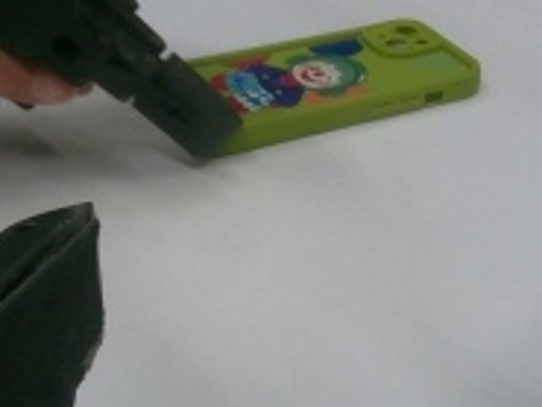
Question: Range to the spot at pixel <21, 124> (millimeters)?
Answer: Somewhere near 316 millimeters.

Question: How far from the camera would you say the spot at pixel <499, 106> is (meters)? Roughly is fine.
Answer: Around 0.31 meters.

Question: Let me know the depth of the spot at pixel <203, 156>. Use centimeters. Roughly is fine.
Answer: About 28 centimeters from the camera.

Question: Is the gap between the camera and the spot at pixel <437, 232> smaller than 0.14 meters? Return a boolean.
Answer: false

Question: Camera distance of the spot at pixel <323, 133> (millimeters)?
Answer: Roughly 296 millimeters from the viewpoint.

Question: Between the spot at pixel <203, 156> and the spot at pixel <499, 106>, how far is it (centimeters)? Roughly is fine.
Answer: They're about 15 centimeters apart.

